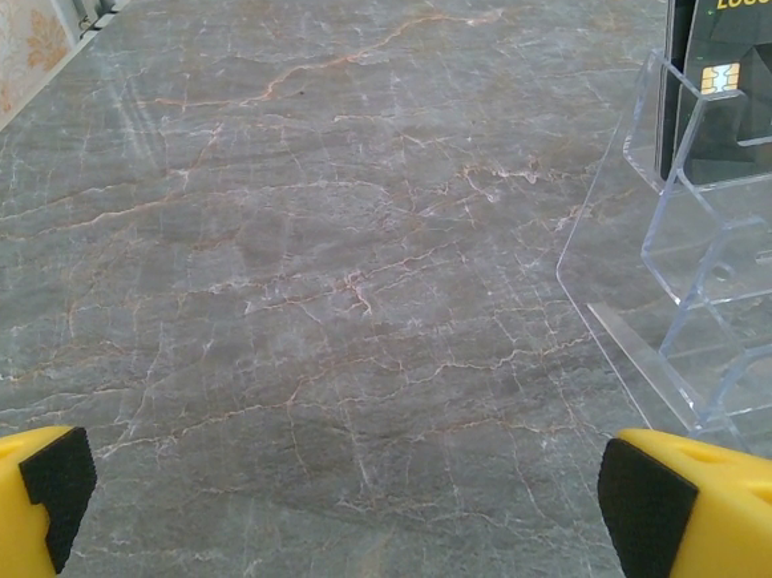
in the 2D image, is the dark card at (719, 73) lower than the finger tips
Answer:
No.
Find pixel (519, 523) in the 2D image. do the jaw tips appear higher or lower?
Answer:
The jaw tips are higher in the 2D image.
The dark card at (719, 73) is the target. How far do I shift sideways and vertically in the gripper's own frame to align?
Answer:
Shift 9.9 cm right and 5.7 cm up.
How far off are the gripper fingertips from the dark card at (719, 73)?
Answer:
Around 13.9 cm to the dark card at (719, 73).
